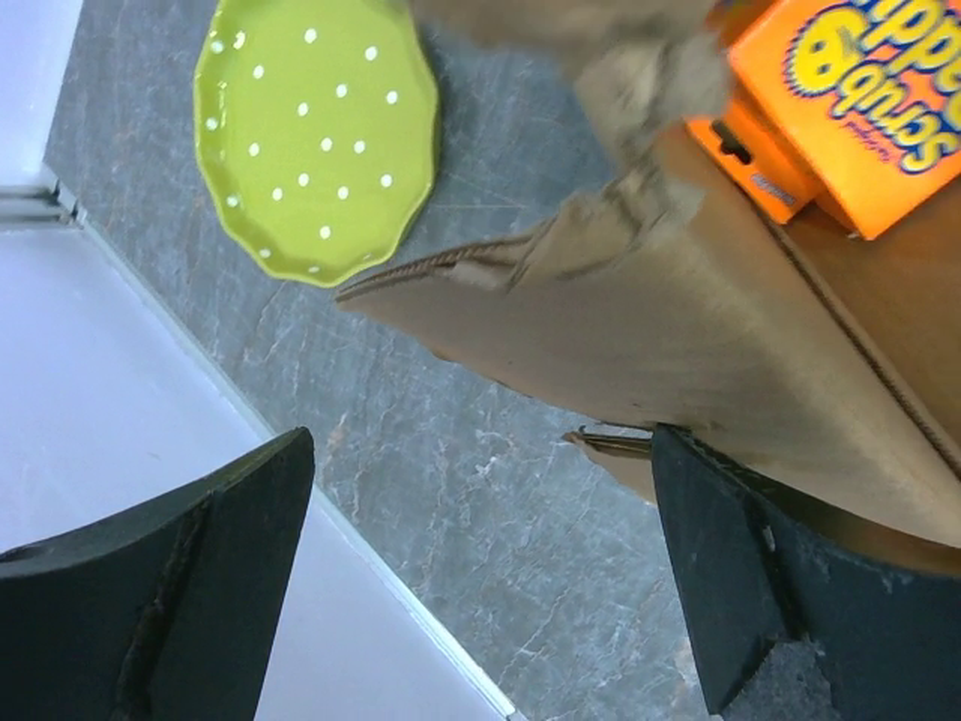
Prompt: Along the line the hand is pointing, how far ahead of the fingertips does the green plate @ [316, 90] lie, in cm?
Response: Something like 28.7 cm.

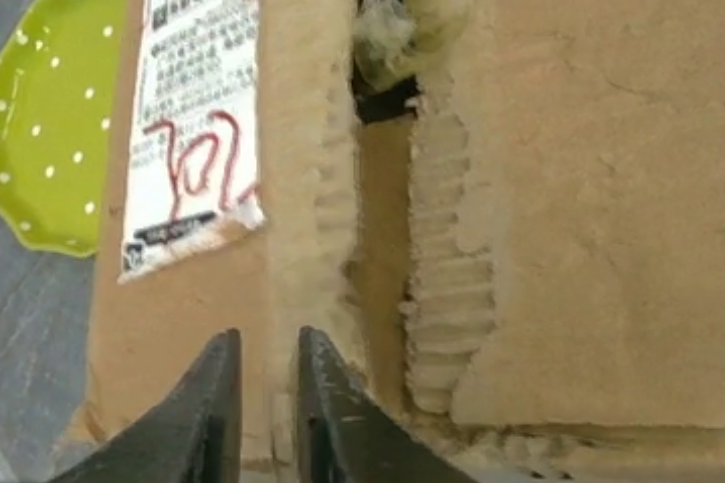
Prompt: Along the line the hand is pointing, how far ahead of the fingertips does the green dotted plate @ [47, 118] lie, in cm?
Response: Something like 33.6 cm.

